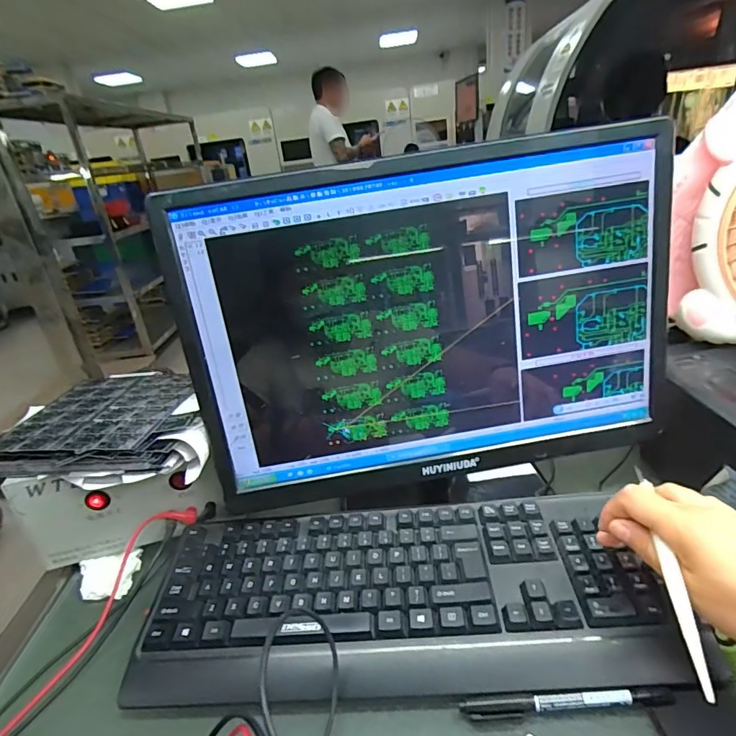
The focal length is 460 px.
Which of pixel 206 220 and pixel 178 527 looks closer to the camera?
pixel 206 220

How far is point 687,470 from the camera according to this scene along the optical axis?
44.6cm

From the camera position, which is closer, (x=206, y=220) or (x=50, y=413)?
(x=206, y=220)

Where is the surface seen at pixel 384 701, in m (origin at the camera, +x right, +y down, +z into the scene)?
(0.012, 0.243, 0.338)

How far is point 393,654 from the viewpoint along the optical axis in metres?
0.347

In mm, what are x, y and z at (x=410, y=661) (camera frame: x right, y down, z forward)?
(32, 218, 346)

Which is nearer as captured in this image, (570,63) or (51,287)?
(51,287)

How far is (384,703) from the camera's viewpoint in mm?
338

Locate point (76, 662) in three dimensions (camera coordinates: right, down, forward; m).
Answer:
(-0.243, 0.246, 0.388)

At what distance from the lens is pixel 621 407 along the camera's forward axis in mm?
461

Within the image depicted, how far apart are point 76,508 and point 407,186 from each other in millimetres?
437

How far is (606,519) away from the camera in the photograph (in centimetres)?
34.5

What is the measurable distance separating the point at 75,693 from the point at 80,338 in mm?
368

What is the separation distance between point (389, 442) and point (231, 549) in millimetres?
180

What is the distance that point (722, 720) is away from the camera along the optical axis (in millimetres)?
303

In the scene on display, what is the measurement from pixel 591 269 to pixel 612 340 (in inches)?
2.89

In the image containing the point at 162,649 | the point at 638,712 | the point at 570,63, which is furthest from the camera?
the point at 570,63

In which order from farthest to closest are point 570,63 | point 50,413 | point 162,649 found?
1. point 570,63
2. point 50,413
3. point 162,649

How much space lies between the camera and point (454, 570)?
0.392 m

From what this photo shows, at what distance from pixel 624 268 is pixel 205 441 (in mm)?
418

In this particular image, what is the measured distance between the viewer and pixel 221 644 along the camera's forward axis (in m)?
0.368

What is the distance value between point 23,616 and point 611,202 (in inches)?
26.20

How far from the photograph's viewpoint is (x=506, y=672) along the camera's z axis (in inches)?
13.27
